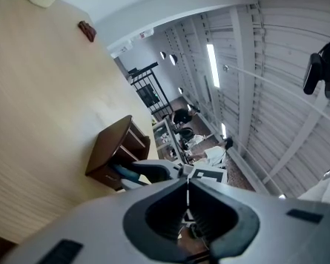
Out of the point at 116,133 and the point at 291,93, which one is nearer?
the point at 116,133

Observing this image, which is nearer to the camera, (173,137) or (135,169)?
(135,169)

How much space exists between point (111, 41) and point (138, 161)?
4.620ft

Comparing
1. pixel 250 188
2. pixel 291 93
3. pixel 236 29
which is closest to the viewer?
pixel 291 93

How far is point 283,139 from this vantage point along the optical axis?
69.12 inches

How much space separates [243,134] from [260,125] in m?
0.74

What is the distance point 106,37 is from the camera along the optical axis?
3.140ft

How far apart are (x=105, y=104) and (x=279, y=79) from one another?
2508mm

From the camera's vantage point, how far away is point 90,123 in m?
0.33

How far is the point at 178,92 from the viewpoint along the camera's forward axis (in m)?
4.79

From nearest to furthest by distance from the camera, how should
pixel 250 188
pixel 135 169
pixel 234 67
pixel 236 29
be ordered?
pixel 135 169, pixel 236 29, pixel 234 67, pixel 250 188

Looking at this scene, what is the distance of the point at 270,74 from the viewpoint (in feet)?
4.45

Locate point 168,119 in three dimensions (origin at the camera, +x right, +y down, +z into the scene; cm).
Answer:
(7.8, -27.3, 249.8)

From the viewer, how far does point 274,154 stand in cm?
228.6

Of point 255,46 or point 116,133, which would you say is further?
point 255,46

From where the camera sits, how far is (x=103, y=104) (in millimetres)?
440

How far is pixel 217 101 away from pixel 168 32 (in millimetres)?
3598

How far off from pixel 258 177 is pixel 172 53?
6345 millimetres

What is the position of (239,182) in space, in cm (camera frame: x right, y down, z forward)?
(280.4, 209.2, 359.9)

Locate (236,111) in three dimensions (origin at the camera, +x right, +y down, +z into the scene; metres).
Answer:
(2.469, -0.696, 3.301)

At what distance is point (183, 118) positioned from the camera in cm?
261.9

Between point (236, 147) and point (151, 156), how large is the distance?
4.52 meters

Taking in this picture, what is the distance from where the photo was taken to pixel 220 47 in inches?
92.13
